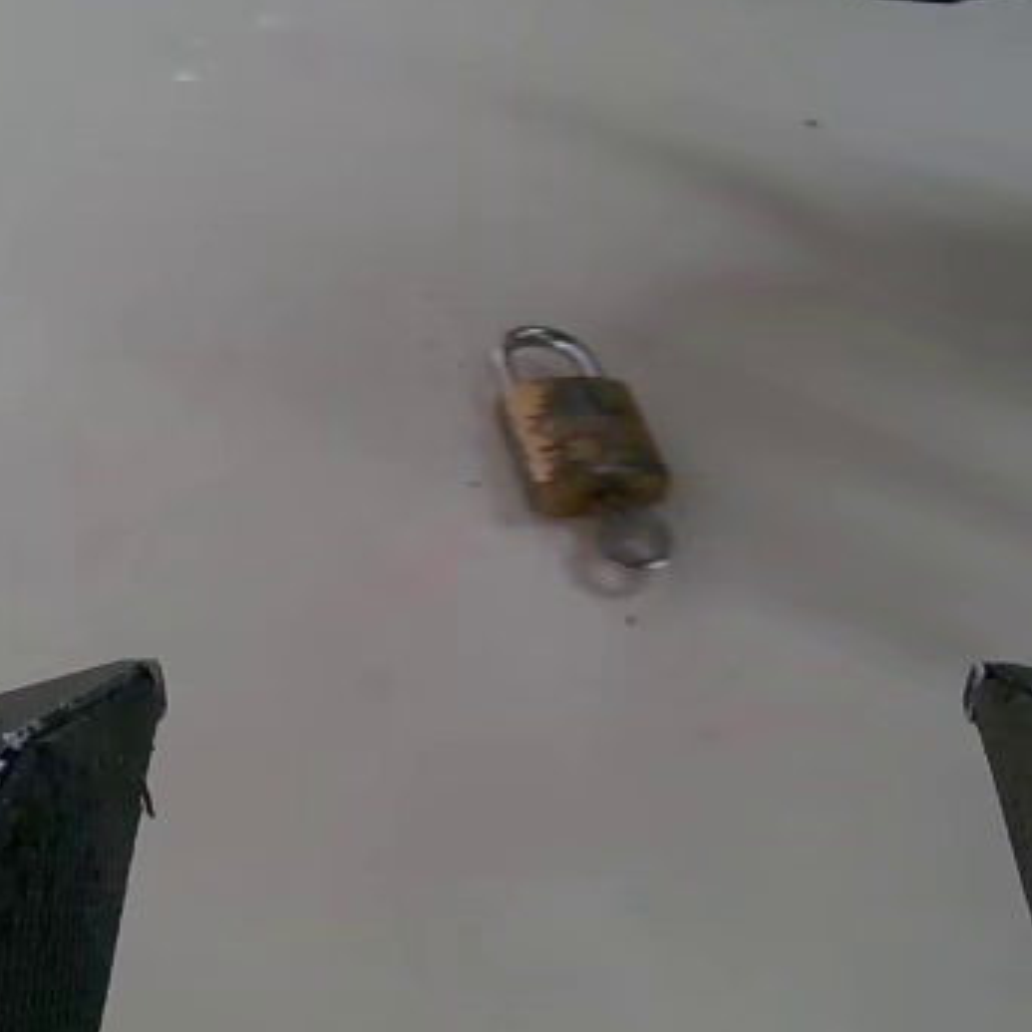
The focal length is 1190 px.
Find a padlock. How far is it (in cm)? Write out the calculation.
Pixel: (587, 456)
Edge pixels: (511, 455), (635, 402)
Apparent size = √((635 − 511)² + (455 − 402)²) = 135 px
Actual size ≈ 2.3 cm
Depth = focal length × actual size ÷ apparent size = 1190 × 2.3 ÷ 135 = 20.3 cm
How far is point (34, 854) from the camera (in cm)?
7.4
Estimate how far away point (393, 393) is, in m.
0.202
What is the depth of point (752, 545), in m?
0.190
